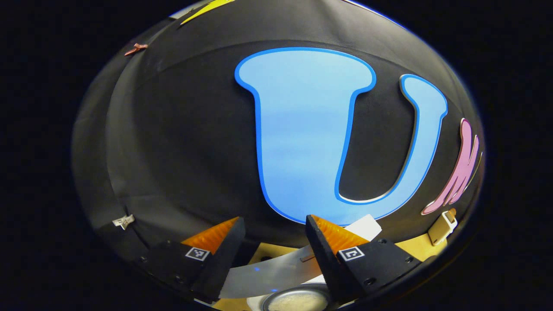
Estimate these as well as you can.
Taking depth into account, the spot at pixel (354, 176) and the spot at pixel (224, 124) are 19.7 cm apart.
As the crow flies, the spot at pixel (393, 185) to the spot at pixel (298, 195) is 16.1 cm.
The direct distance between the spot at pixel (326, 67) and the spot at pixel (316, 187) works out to 18.0 cm.
